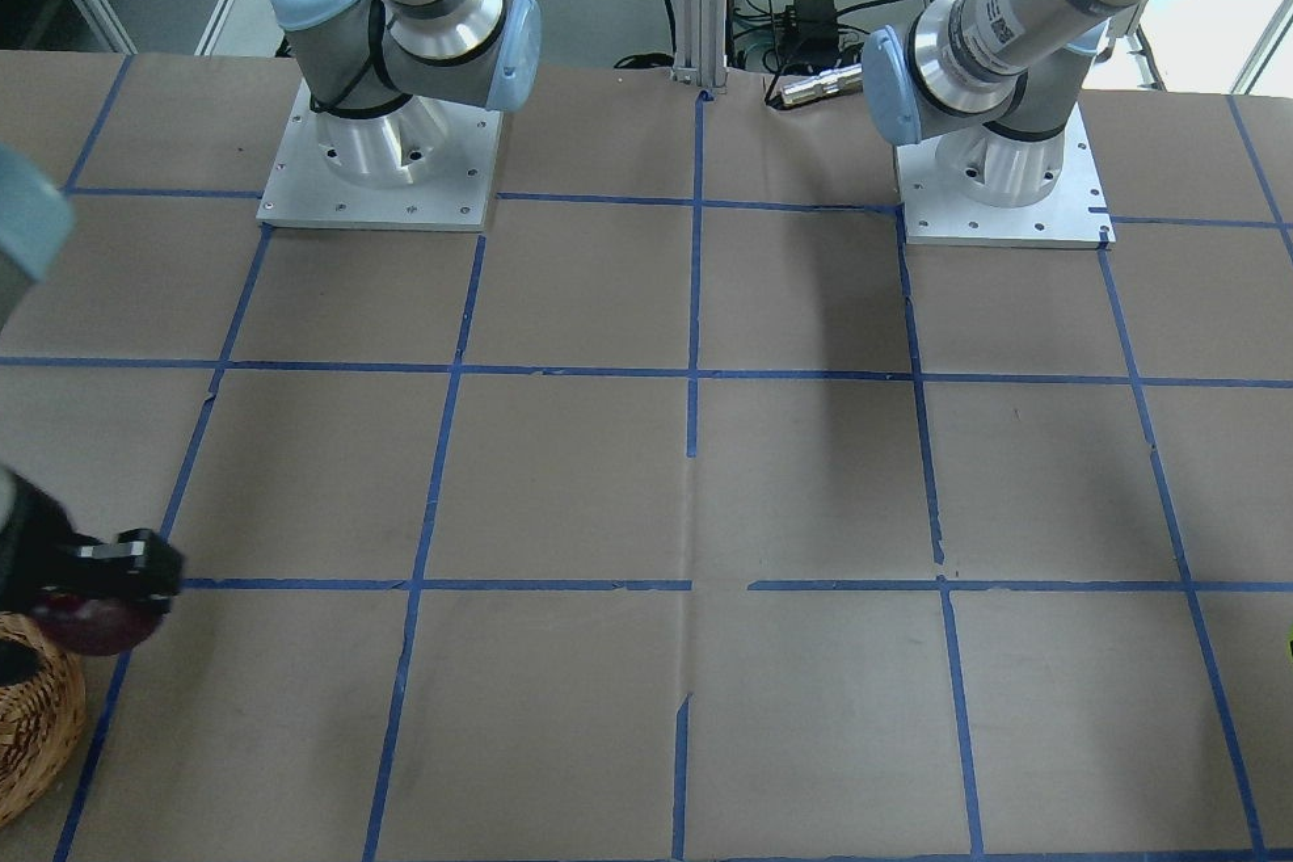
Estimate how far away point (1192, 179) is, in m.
1.152
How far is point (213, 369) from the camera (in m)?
0.944
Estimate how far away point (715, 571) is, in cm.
85.9
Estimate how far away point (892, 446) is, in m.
0.939
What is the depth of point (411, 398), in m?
0.939
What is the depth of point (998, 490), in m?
0.919
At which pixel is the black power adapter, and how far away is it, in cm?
(815, 17), 224.9 cm
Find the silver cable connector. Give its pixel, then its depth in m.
(830, 83), 1.176 m
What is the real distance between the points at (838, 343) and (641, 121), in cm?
41.2
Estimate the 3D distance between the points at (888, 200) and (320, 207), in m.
0.660
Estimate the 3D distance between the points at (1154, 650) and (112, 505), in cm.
98.3
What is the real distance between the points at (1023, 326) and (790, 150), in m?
0.368
